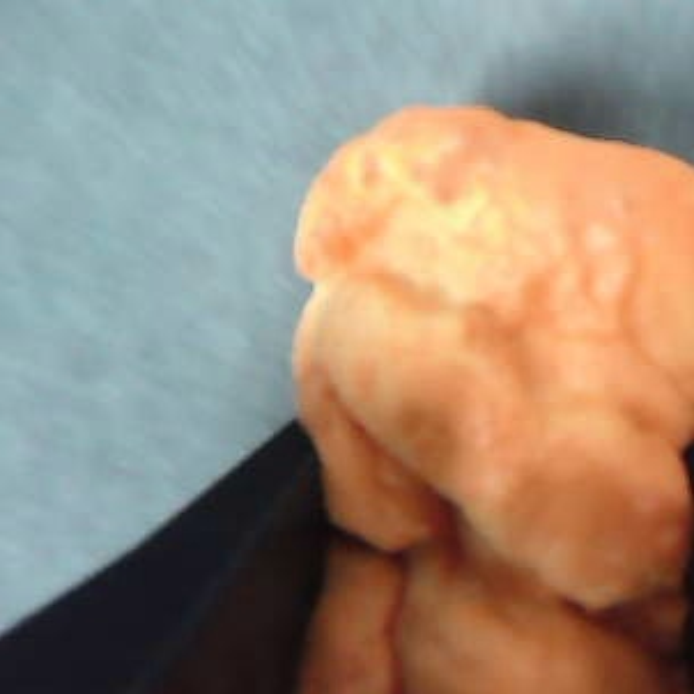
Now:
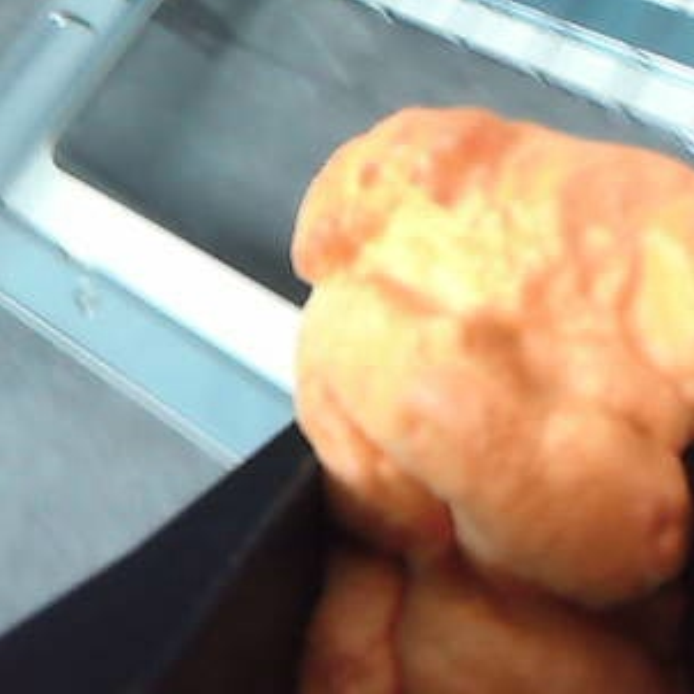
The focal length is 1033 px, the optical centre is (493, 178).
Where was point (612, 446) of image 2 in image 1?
moved
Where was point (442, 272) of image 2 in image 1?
moved
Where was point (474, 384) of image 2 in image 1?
moved
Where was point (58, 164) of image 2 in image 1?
out of view
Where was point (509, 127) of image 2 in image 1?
moved
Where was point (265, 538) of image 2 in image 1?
on the gripper
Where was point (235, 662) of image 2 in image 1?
on the gripper
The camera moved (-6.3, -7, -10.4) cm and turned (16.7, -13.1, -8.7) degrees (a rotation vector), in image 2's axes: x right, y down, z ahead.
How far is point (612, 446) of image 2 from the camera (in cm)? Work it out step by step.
Match in image 1: it moved, so can't triangulate
Estimated depth ≈ 8.9 cm
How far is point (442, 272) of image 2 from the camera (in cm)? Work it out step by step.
Match in image 1: it moved, so can't triangulate
Estimated depth ≈ 9.8 cm
